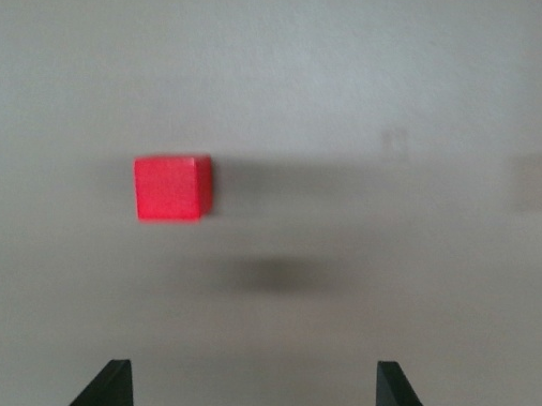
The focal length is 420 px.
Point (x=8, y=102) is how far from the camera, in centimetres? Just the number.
35.9
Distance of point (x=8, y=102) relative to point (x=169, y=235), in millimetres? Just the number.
176
